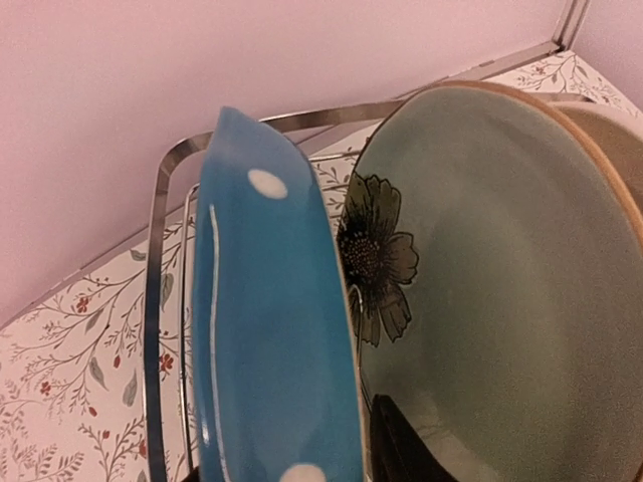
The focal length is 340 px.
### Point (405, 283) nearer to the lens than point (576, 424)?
No.

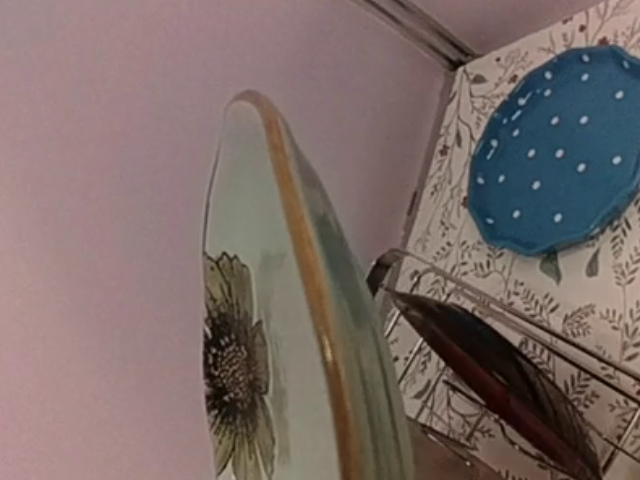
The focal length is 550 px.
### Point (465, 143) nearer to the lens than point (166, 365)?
No.

